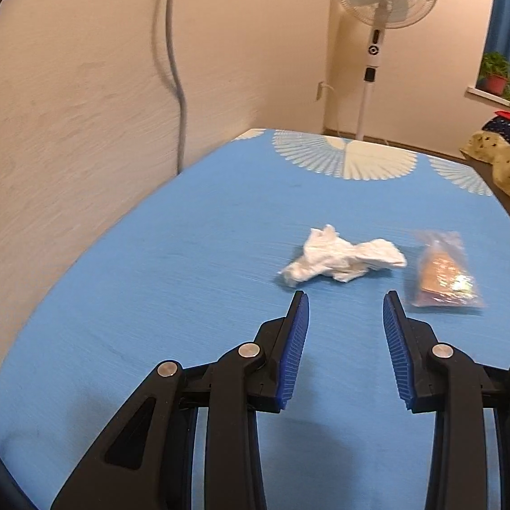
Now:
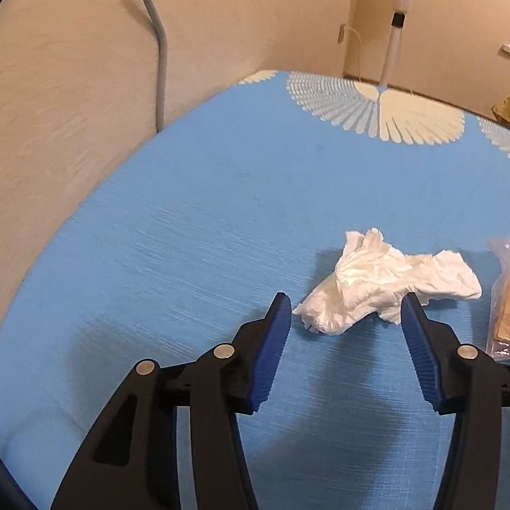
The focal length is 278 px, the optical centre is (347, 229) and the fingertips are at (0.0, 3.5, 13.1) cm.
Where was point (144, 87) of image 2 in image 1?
[169, 139]
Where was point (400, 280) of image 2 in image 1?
[345, 253]
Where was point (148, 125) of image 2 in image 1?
[171, 167]
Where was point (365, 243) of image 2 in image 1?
[323, 233]
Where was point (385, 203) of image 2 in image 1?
[344, 220]
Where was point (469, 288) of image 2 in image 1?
[394, 258]
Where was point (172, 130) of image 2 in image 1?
[189, 173]
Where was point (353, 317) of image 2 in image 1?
[314, 270]
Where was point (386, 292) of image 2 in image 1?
[335, 257]
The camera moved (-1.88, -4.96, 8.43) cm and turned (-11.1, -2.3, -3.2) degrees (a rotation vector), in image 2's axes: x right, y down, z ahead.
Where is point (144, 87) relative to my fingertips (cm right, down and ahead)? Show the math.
Same point in image 1: (169, 139)
Lens distortion: too large to triangulate
Estimated depth ≈ 17.2 cm
Right of the camera ≈ -17.9 cm
Down from the camera ≈ -12.5 cm
Offset = (right, down, depth) - fingertips = (-17.9, -12.5, 17.2) - (0.0, 3.5, 13.1) = (-17.9, -16.0, 4.1) cm
Is that point where the fingertips would close? no
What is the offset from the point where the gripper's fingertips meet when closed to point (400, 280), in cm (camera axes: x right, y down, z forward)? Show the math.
Same point in image 1: (345, 253)
Lens distortion: small
Corrected for the turn = (345, 253) rotated by (11.1, 2.3, 3.2) degrees = (356, 199)
Shift in y = 199 - 280 = -81 px
Pixels from centre = 199 - 229 = -30 px
Depth = (focal length * move down - pixels from centre * move ahead) / shift = (278 * (-4.96) - (-30) * 8.43) / (-81) = (-1378.88 - (-252.9)) / (-81) = -1125.98 / (-81) = 13.9 cm
Right of the camera = (x - centre x) * depth / focal length = (400 - 347) * 13.9 / 278 = 2.7 cm
Down from the camera = (y - centre y) * depth / focal length = (280 - 229) * 13.9 / 278 = 2.5 cm
Offset = (right, down, depth) - fingertips = (2.7, 2.5, 13.9) - (0.0, 3.5, 13.1) = (2.7, -1.0, 0.8) cm
Is that point where the fingertips would close? maybe
